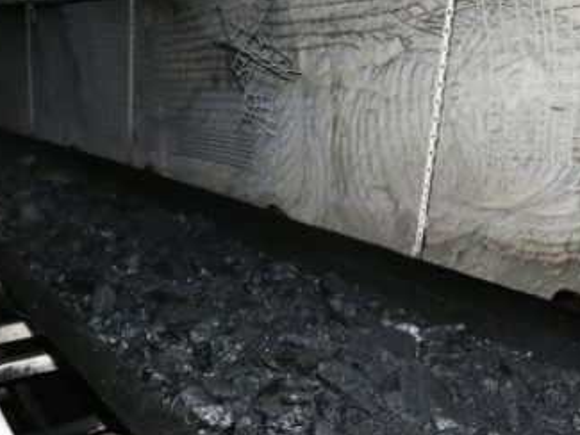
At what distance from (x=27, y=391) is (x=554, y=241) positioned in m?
2.43

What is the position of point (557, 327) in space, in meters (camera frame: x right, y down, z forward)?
(0.75, 0.33, 1.84)

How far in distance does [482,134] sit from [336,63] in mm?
902

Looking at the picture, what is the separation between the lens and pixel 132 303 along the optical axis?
2.23 m

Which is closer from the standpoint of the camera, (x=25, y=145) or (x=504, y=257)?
(x=504, y=257)

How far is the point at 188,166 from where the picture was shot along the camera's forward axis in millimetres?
4441

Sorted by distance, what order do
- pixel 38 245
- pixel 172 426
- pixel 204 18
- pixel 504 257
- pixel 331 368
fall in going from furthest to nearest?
pixel 204 18
pixel 38 245
pixel 504 257
pixel 331 368
pixel 172 426

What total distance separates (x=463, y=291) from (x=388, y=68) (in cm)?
113

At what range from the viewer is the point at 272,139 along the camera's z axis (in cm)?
359

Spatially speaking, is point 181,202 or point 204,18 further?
point 204,18

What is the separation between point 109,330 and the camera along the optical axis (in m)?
2.03

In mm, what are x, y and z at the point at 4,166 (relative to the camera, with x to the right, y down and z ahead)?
(-2478, -446, 4842)

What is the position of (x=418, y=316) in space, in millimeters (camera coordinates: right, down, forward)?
(417, 345, 2090)

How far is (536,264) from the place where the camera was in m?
2.30

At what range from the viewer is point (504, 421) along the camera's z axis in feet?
5.29

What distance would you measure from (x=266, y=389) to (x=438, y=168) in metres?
1.29

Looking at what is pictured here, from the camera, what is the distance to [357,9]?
2.85 metres

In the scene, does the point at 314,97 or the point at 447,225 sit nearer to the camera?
the point at 447,225

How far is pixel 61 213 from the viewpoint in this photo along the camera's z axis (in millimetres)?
3396

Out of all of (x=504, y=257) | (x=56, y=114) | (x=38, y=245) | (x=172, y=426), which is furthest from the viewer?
(x=56, y=114)

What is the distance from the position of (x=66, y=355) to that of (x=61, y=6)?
17.1 feet

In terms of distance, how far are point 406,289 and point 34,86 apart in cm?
635

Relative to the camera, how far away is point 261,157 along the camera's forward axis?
3696 millimetres
